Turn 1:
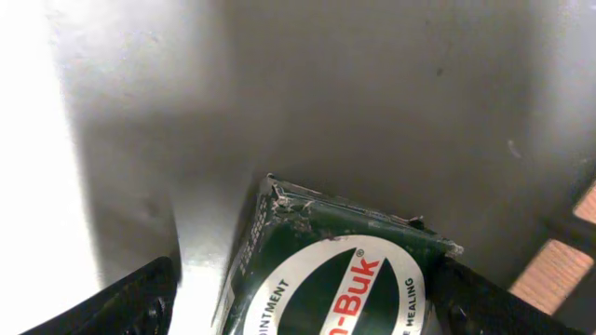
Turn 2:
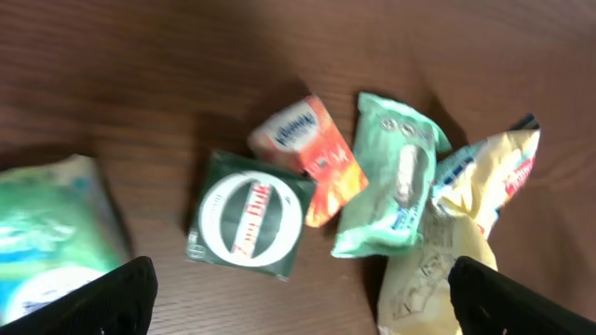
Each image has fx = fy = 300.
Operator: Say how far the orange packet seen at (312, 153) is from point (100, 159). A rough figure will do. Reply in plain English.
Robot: Estimated: 5 in.
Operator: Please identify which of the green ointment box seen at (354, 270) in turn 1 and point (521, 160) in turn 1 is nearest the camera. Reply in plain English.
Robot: Closer: the green ointment box seen at (354, 270) in turn 1
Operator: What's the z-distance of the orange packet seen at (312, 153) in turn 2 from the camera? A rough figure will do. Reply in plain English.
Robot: I'd estimate 8 in.
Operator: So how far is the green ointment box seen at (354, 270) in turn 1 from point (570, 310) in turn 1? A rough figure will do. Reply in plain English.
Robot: About 3 in apart.
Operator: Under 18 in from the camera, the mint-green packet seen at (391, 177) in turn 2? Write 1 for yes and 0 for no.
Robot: 1
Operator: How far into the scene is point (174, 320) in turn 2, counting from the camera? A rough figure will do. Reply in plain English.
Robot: That's 7 in.
